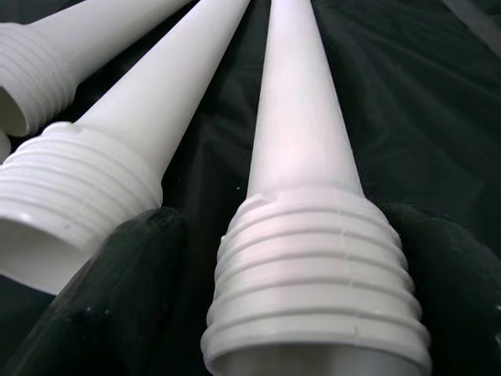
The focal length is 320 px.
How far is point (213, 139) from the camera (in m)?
0.147
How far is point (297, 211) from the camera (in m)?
0.067
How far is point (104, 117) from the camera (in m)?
0.101
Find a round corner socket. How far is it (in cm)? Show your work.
Pixel: (37, 84)
Opposite edges: (38, 34), (38, 128)
Size in the image = 128 - 34 = 94 px
True size ≈ 3.9 cm
Distance = focal length × true size / size in the image = 320 × 3.9 / 94 = 13.3 cm
